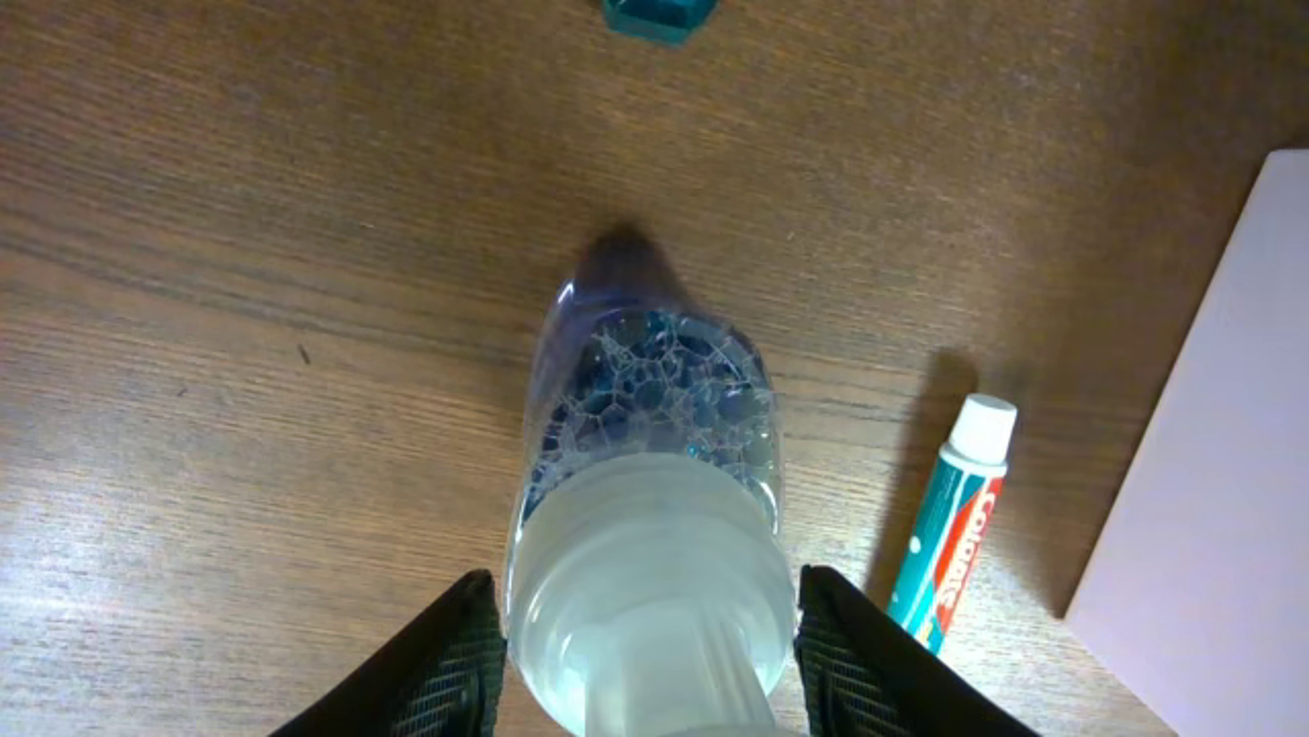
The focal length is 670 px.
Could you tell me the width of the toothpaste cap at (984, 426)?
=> 1.7 cm
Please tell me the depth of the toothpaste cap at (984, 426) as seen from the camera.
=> 21.7 cm
